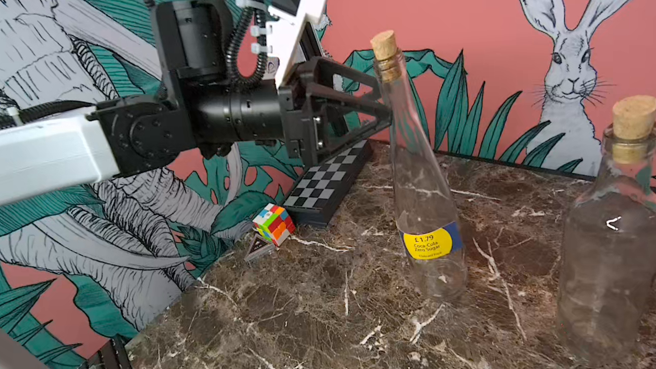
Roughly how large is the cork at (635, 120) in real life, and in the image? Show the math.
Real span ≈ 2.7 cm
Edges: (635, 95), (635, 140)
Apparent span = 140 − 95 = 45 px
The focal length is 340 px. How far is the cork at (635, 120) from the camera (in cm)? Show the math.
Depth = focal length × real span ÷ apparent span = 340 × 2.7 ÷ 45 = 20.4 cm
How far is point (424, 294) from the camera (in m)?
0.493
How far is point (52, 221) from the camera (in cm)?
61.1
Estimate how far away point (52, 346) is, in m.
0.668
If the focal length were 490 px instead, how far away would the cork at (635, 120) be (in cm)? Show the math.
Depth = focal length × real span ÷ apparent span = 490 × 2.7 ÷ 45 = 29.4 cm
